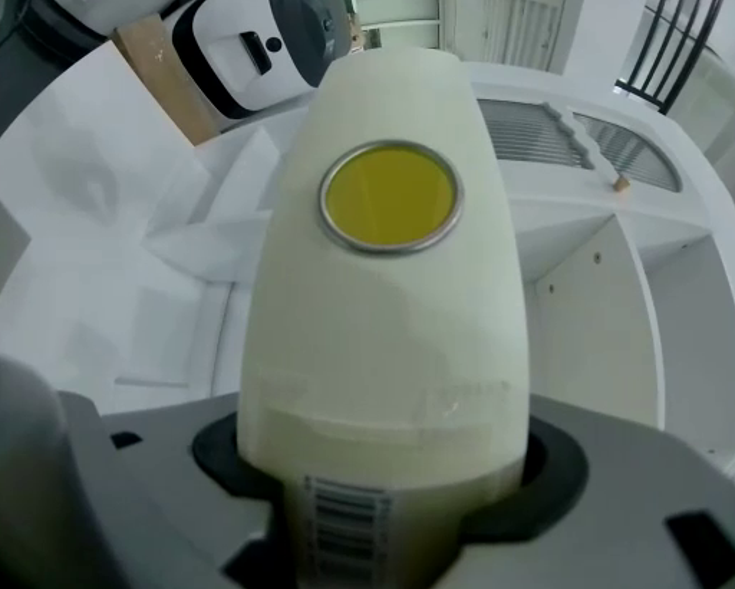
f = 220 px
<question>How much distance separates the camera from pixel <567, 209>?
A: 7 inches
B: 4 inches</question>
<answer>A</answer>
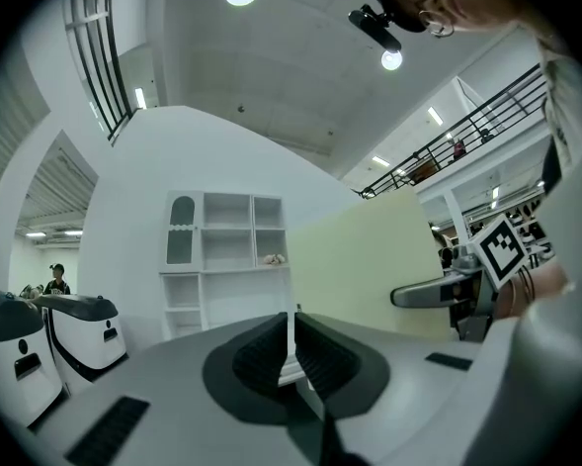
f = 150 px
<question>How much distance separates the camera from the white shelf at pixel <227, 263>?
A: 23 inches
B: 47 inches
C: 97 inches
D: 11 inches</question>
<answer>B</answer>
